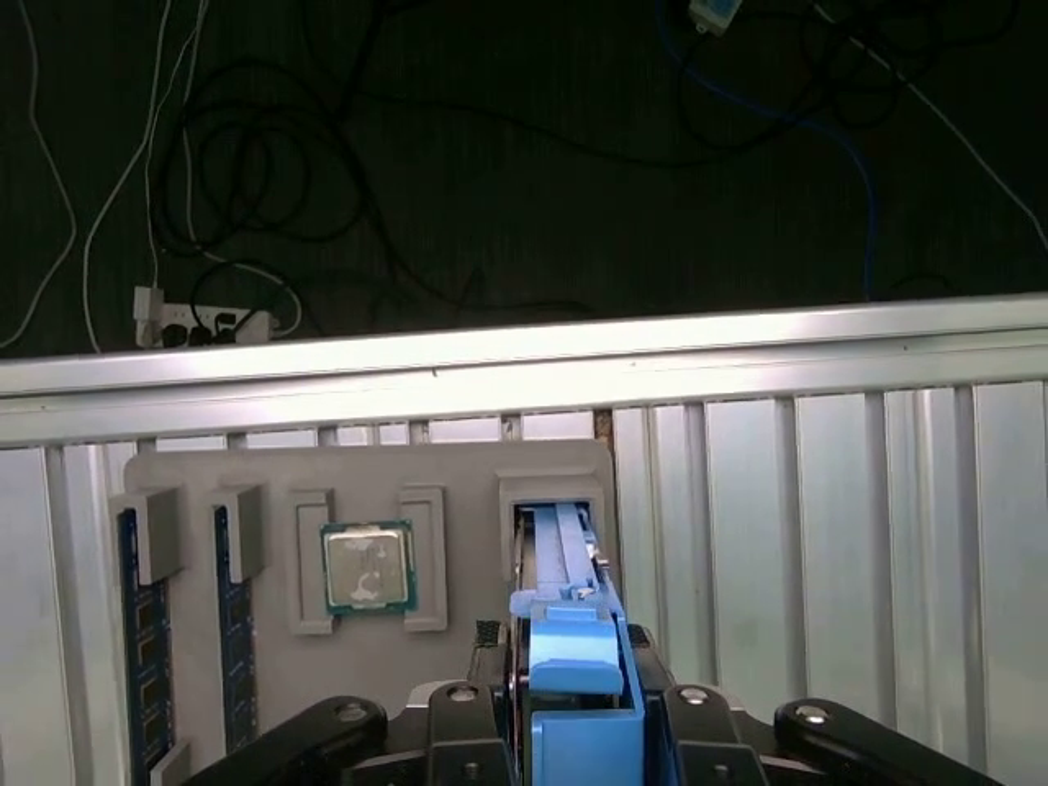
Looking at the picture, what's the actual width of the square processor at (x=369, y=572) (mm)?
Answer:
~35 mm
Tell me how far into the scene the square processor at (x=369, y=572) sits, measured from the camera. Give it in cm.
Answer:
~26.2 cm
